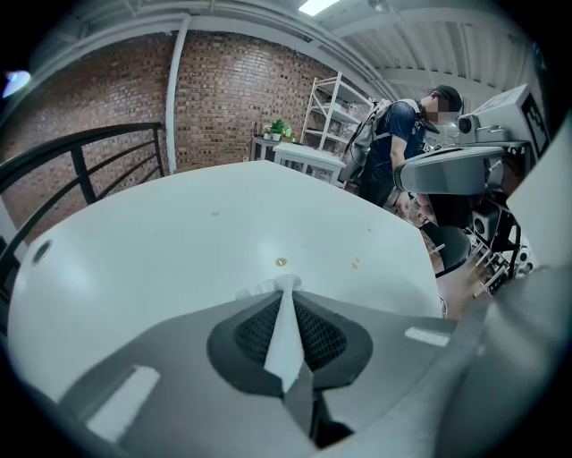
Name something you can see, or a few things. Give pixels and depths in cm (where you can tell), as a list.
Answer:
- smooth white tabletop [161,233]: 13.7 cm
- thin white tissue [284,333]

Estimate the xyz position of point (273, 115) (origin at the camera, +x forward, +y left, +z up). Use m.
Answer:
(1.838, 0.188, 1.798)

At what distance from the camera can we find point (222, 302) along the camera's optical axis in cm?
9.6

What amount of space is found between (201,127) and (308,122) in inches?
72.16

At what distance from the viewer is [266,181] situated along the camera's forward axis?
33.3 cm

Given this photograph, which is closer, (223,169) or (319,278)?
(319,278)

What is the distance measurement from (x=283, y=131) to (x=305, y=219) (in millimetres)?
2052

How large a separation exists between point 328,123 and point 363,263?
7.550 feet

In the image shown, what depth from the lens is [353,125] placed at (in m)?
2.333

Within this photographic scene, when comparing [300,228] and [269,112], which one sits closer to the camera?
[300,228]

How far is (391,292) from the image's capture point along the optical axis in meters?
0.126

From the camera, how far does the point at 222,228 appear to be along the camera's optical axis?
167mm

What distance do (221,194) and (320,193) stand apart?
9.01 inches

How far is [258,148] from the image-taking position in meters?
2.032

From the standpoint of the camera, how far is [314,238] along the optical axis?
18.4cm

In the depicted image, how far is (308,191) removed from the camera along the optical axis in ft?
1.063

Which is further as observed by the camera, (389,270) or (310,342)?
(389,270)

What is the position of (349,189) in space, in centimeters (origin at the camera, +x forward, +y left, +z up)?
(304.3, -155.9, 90.4)
